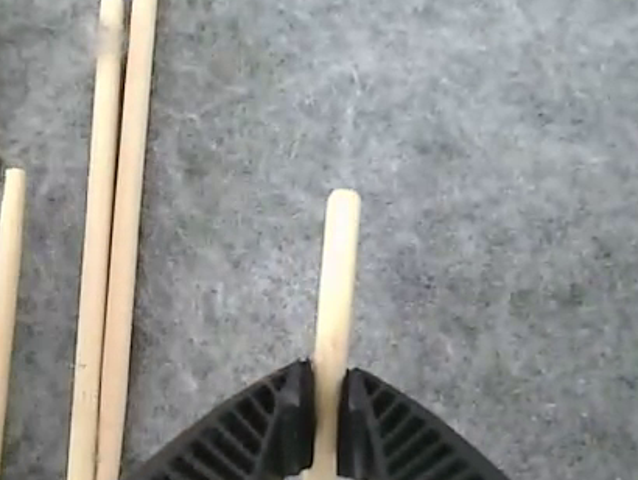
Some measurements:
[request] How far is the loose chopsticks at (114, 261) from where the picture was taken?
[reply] The depth of the loose chopsticks at (114, 261) is 6.7 inches.
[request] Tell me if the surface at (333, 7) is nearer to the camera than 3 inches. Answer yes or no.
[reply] No.
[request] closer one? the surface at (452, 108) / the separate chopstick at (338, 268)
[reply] Of the surface at (452, 108) and the separate chopstick at (338, 268), the lower depth value goes to the separate chopstick at (338, 268).
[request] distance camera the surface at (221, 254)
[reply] The distance from the camera to the surface at (221, 254) is 6.6 inches.
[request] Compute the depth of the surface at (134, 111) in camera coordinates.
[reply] The surface at (134, 111) appears at a camera distance of 7.1 inches.
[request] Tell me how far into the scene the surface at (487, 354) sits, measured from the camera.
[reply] The surface at (487, 354) lies at roughly 5.7 inches from the camera.
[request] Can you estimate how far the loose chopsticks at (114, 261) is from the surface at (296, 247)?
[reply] The 3D distance between the surface at (296, 247) and the loose chopsticks at (114, 261) comes to 1.7 inches.
